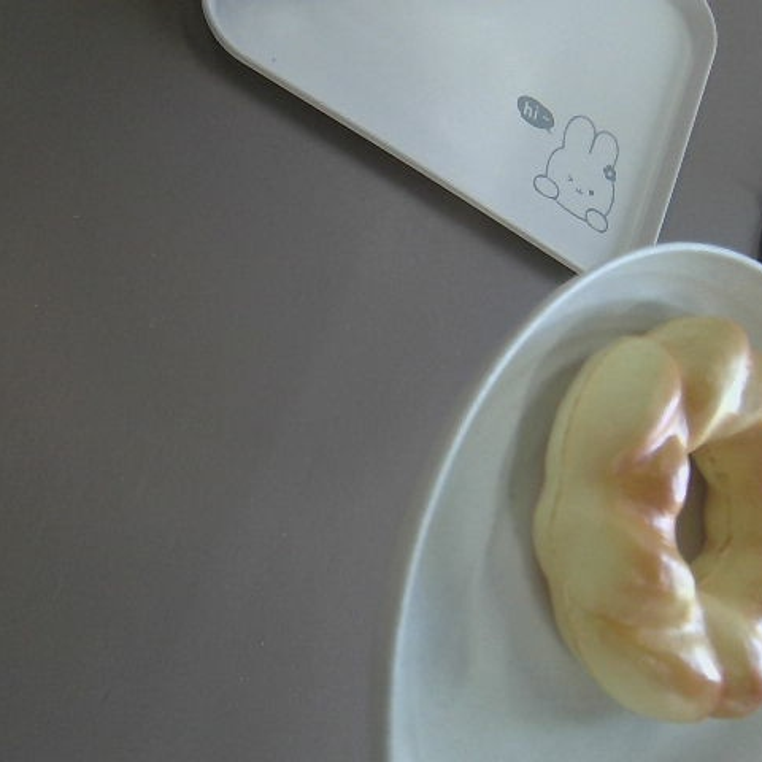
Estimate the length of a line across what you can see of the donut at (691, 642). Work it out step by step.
Physical size: about 9.4 cm
Edges: (670, 321), (670, 719)
Size in the image = 719 - 321 = 398 px
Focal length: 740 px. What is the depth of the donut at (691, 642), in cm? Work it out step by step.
Distance from the camera = focal length * physical size / size in the image = 740 * 9.4 / 398 = 17.5 cm
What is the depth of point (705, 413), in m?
0.18
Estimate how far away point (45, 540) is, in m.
0.33
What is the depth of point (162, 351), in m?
0.35
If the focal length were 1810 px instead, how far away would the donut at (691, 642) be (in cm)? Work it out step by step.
Distance from the camera = focal length * physical size / size in the image = 1810 * 9.4 / 398 = 42.7 cm
